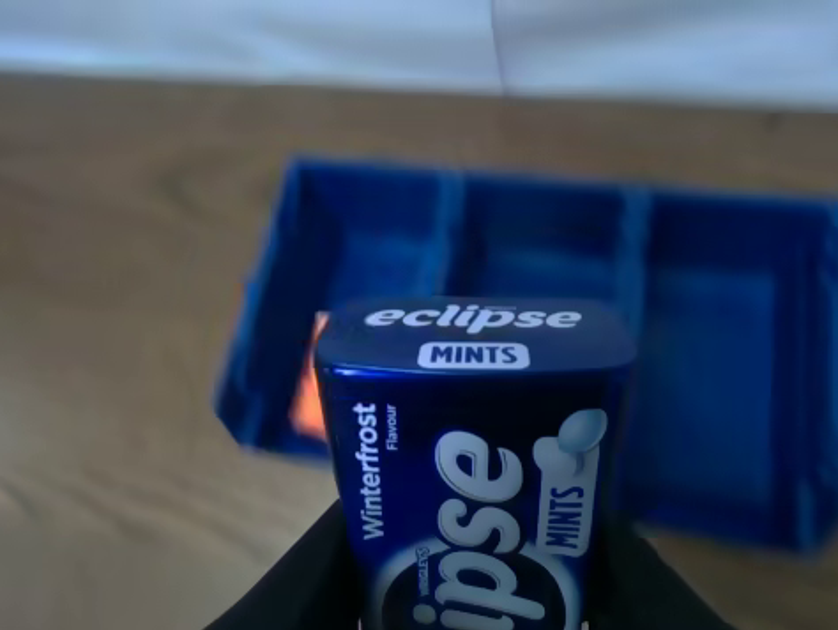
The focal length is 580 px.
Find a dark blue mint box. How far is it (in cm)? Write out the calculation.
Location: (474, 469)
Opposite edges: (335, 467), (612, 467)
Size in the image = 612 - 335 = 277 px
Real size ≈ 3.2 cm
Distance from the camera = focal length × real size / size in the image = 580 × 3.2 / 277 = 6.7 cm
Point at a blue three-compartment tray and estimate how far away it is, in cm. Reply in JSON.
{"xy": [727, 354], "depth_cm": 34.1}
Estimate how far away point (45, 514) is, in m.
0.369
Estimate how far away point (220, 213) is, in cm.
43.4
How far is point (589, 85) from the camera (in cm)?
40.9
